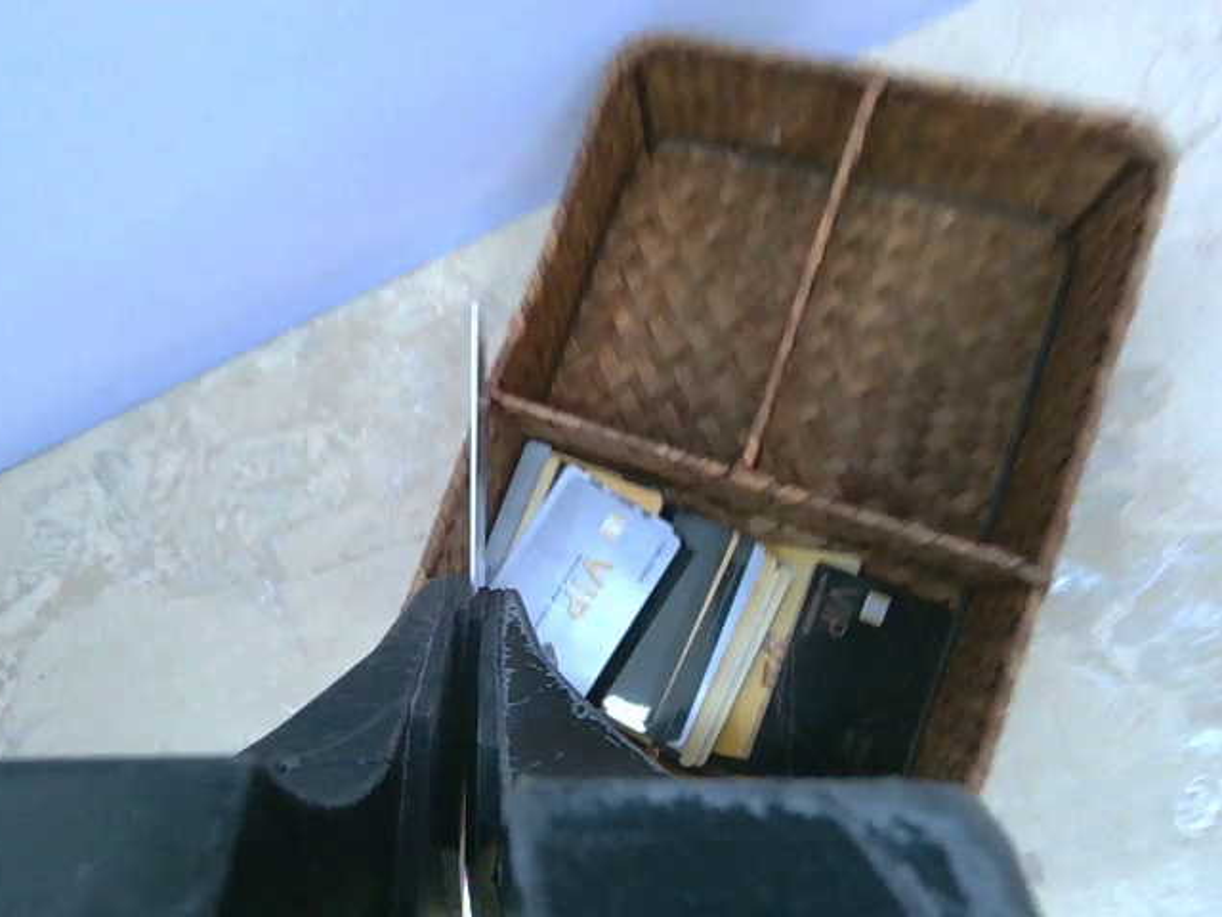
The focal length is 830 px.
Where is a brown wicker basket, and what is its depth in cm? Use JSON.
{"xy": [873, 224], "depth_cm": 34.8}
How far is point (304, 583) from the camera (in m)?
0.385
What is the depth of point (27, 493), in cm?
43.0
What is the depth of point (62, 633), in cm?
41.0
